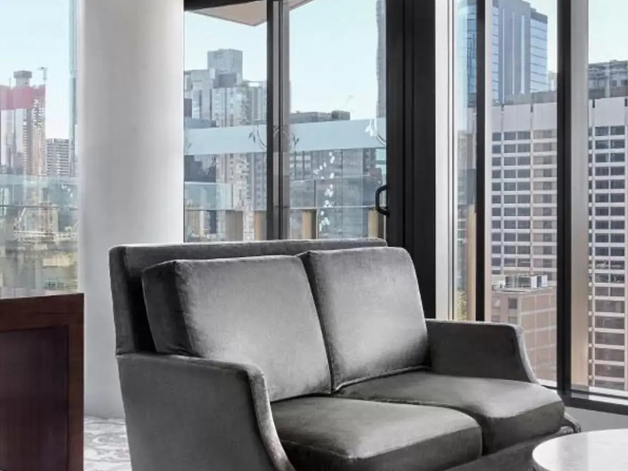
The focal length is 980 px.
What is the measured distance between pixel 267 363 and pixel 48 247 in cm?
286

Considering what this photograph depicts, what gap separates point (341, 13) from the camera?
18.0 feet

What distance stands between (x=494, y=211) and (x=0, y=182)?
274 centimetres

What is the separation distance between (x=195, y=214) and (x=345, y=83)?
1.29 metres

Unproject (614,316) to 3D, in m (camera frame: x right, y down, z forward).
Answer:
(1.51, 0.40, 4.89)

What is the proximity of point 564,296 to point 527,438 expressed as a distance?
1742 millimetres

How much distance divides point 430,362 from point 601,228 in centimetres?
144

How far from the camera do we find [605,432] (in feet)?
9.65

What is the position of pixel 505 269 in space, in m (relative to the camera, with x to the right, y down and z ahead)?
(1.03, 0.18, 5.24)

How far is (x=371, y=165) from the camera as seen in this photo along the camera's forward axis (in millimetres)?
5362

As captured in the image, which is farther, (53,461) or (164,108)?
(164,108)

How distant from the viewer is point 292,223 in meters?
5.73

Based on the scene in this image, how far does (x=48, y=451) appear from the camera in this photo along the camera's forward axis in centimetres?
419

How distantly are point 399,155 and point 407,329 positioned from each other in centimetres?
149

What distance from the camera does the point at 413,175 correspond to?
5112mm

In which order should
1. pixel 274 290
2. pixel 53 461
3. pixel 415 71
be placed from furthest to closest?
pixel 415 71, pixel 53 461, pixel 274 290

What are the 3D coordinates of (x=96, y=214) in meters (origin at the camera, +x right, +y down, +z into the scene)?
(-1.24, -0.13, 5.69)

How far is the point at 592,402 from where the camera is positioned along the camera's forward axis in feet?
16.0

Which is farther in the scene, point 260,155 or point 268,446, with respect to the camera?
point 260,155

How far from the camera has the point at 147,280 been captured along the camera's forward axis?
320cm

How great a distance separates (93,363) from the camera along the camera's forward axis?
575 cm

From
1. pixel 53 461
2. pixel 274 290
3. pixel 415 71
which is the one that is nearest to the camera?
pixel 274 290

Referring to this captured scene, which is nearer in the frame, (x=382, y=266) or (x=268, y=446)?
(x=268, y=446)
